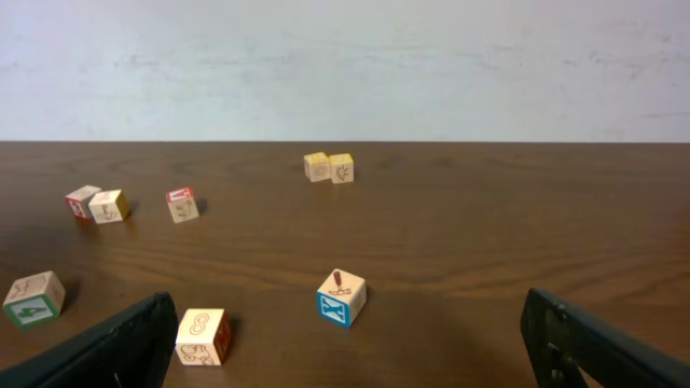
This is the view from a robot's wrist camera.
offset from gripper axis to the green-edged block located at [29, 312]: 26 centimeters left, 14 centimeters down
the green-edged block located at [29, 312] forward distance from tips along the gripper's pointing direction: 15 centimeters
